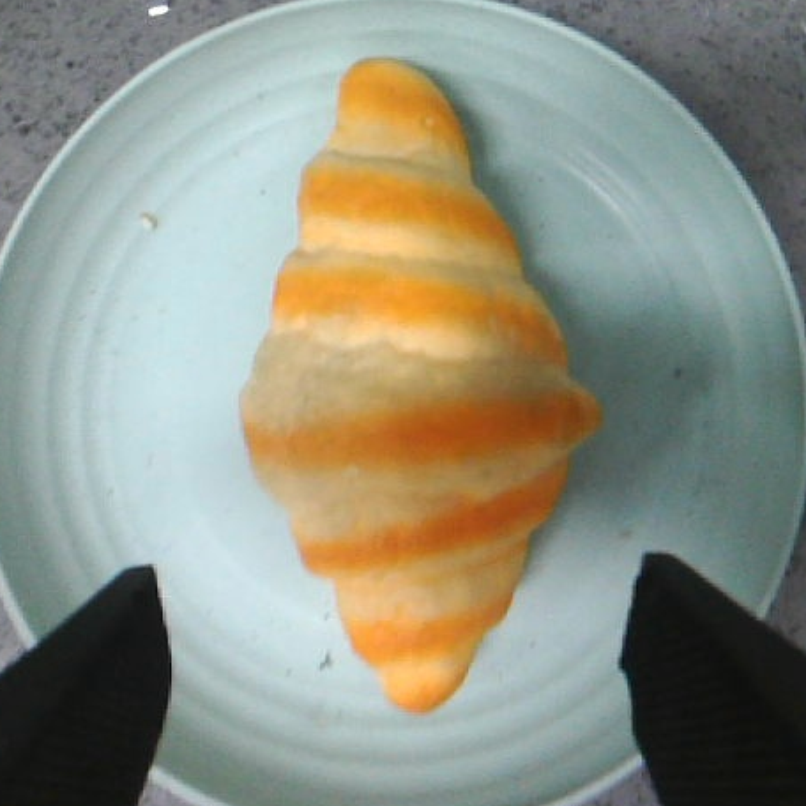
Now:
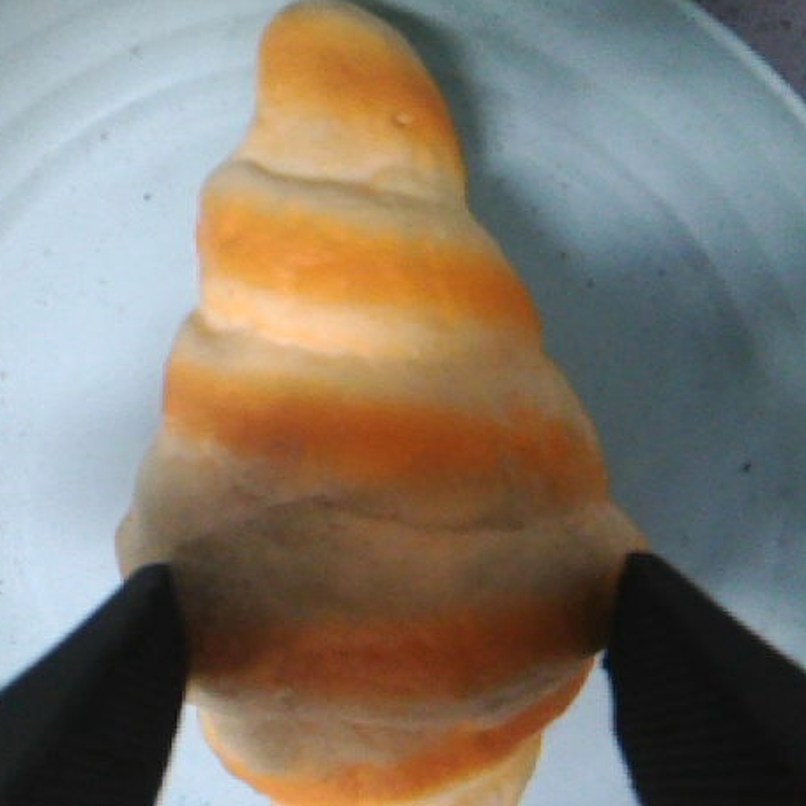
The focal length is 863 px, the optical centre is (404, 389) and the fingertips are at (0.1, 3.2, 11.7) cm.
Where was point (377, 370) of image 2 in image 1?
[409, 262]
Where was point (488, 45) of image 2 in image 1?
[488, 87]
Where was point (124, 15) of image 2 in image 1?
[255, 72]
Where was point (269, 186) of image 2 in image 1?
[345, 161]
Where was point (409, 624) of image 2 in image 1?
[428, 411]
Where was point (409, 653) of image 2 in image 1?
[428, 430]
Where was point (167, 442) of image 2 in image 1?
[275, 326]
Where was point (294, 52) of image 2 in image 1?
[361, 84]
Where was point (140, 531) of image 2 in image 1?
[256, 384]
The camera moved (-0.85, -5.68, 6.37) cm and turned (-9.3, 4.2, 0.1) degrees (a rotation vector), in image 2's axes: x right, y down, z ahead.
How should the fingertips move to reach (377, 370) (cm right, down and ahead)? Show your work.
In image 1: (409, 262)
Lens distortion: small
With the camera's turn undone = (409, 262) rotated by (9.3, -4.2, -0.1) degrees = (344, 114)
Disparity in y = 114 - 370 = -256 px
Pixels from centre = 114 - 389 = -275 px
Depth = (focal length * move down - pixels from centre * move ahead) / disparity = (863 * (-5.68) - (-275) * 6.37) / (-256) = (-4901.84 - (-1751.75)) / (-256) = -3150.09 / (-256) = 12.3 cm
Right of the camera = (x - centre x) * depth / focal length = (377 - 404) * 12.3 / 863 = -0.4 cm
Down from the camera = (y - centre y) * depth / focal length = (370 - 389) * 12.3 / 863 = -0.3 cm
From the fingertips = (right, down, depth) - fingertips = (-0.4, -0.3, 12.3) - (0.1, 3.2, 11.7) = (-0.5, -3.5, 0.6) cm
Is that point where the fingertips would close? no
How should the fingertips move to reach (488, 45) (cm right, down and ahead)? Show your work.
In image 1: (488, 87)
Lens distortion: small
With the camera's turn undone = (488, 87) rotated by (9.3, -4.2, -0.1) degrees = (428, -80)
Disparity in y = -80 - 45 = -125 px
Pixels from centre = -80 - 389 = -469 px
Depth = (focal length * move down - pixels from centre * move ahead) / disparity = (863 * (-5.68) - (-469) * 6.37) / (-125) = (-4901.84 - (-2987.53)) / (-125) = -1914.31 / (-125) = 15.3 cm
Right of the camera = (x - centre x) * depth / focal length = (488 - 404) * 15.3 / 863 = 1.5 cm
Down from the camera = (y - centre y) * depth / focal length = (45 - 389) * 15.3 / 863 = -6.1 cm
From the fingertips = (right, down, depth) - fingertips = (1.5, -6.1, 15.3) - (0.1, 3.2, 11.7) = (1.4, -9.3, 3.6) cm
Is that point where the fingertips would close? no
